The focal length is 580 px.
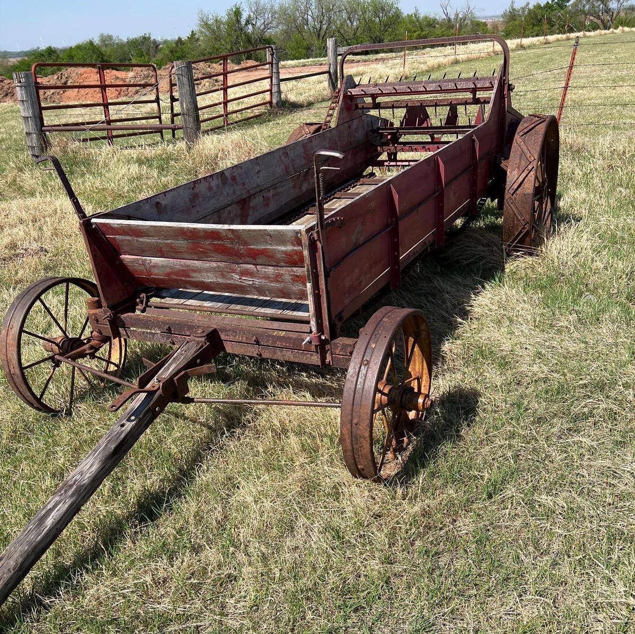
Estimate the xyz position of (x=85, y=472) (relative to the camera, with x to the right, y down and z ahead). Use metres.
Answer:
(-0.97, 0.65, 2.44)

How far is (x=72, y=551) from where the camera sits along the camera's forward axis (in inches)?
104

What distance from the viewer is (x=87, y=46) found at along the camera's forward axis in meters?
39.3

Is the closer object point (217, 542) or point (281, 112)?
point (217, 542)

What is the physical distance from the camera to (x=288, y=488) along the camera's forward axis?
2.88 meters

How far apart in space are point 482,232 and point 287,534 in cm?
379

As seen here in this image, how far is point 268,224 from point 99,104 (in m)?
7.73

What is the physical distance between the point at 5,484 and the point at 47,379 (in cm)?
72

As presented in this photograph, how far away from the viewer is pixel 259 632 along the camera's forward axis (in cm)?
224

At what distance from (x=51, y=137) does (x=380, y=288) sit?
857 centimetres

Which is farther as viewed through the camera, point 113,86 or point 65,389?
point 113,86

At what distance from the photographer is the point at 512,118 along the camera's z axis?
525 centimetres

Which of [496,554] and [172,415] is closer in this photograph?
[496,554]

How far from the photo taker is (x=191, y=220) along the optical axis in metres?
3.84

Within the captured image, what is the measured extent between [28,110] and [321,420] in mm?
8875

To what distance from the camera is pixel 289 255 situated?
275 centimetres

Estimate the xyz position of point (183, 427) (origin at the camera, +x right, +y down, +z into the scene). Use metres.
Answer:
(-0.78, 0.65, 3.39)

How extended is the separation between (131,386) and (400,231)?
1735 mm

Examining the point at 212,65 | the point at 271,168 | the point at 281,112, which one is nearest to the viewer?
the point at 271,168

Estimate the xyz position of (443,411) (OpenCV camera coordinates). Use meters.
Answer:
(0.72, 0.54, 3.29)

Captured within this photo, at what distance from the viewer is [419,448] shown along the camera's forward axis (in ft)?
9.93

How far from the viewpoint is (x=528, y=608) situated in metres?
2.22

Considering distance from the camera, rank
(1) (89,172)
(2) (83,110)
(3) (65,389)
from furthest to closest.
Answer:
1. (2) (83,110)
2. (1) (89,172)
3. (3) (65,389)
